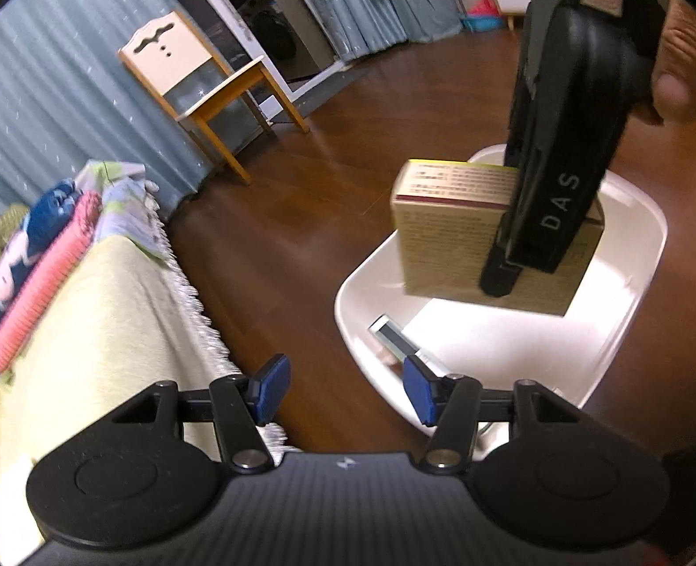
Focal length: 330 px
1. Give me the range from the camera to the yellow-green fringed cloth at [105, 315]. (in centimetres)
Roughly 31.8 centimetres from the viewpoint.
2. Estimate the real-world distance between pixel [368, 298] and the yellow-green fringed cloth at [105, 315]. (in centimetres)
That's roughly 31.7 centimetres.
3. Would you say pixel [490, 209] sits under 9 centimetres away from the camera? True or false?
False
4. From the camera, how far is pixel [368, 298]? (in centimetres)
The depth is 33.3 centimetres.
